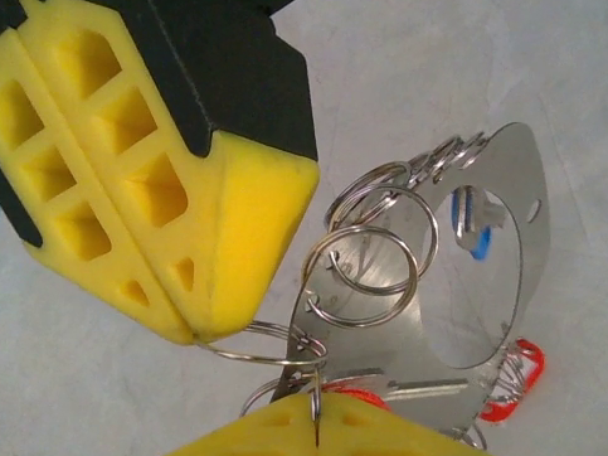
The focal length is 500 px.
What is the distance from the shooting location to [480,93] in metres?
0.33

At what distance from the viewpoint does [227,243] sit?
0.08m

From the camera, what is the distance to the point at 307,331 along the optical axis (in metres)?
0.12

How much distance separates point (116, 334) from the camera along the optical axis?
43.2 cm

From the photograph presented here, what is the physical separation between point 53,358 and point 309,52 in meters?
0.37

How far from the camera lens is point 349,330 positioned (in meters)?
0.12

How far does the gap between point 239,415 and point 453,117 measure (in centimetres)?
25.1

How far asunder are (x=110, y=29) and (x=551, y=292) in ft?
0.85

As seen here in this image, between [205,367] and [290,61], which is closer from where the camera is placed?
[290,61]

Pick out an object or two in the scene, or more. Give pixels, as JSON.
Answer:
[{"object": "thin silver wire keyring", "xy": [353, 290]}]

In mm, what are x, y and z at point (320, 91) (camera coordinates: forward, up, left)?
(412, 113, -14)

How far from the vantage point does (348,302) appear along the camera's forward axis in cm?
11.8

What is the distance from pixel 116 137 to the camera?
0.273ft

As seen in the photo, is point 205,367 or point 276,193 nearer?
point 276,193

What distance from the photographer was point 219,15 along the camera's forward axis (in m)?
0.09

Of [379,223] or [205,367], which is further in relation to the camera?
[205,367]

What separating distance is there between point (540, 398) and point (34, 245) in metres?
0.25

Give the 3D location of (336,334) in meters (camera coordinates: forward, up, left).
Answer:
(0.120, -0.026, -0.008)
